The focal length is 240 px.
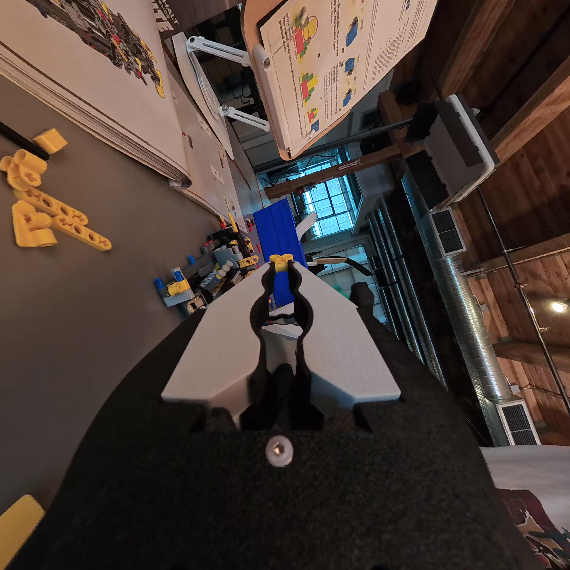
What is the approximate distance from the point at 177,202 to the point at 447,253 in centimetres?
392.4

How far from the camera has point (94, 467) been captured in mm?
51

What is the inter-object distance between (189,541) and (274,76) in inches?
21.17

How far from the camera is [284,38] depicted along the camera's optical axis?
369 mm

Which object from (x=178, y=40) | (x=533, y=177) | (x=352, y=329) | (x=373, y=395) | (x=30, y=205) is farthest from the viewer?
(x=533, y=177)

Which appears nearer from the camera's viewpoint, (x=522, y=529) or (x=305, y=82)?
(x=522, y=529)

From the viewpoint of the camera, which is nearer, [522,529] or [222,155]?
[522,529]

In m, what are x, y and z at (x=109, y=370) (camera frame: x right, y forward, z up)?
(-0.097, 0.133, -0.047)

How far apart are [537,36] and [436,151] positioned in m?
3.066

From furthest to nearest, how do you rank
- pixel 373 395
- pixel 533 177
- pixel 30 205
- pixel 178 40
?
pixel 533 177
pixel 178 40
pixel 30 205
pixel 373 395

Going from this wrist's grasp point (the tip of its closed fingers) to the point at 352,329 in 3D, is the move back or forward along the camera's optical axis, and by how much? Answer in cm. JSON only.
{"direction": "back", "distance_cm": 6.7}

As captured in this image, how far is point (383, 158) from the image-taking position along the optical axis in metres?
4.424

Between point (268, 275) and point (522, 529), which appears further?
point (522, 529)

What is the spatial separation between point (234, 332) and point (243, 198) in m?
0.572

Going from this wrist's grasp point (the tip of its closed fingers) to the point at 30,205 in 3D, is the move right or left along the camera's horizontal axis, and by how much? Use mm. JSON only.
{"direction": "left", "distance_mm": 122}

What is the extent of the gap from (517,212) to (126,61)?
166.69 inches

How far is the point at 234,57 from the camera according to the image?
40.3cm

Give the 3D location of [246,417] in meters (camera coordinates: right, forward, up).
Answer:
(-0.040, 0.250, -0.138)

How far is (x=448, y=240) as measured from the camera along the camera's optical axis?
3387 millimetres

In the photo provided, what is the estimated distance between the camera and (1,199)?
10.5cm

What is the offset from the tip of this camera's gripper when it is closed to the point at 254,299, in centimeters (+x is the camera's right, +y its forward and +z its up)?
(-1.3, -5.3, -2.0)

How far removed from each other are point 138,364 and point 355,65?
67.3 cm

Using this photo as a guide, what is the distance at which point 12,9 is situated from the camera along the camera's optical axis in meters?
0.129

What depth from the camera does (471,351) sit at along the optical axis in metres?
3.384

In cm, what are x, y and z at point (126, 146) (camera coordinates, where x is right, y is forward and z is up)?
(-12.5, 18.8, 10.9)

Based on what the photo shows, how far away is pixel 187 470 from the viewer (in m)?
0.047

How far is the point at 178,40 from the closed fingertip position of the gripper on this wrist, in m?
0.510
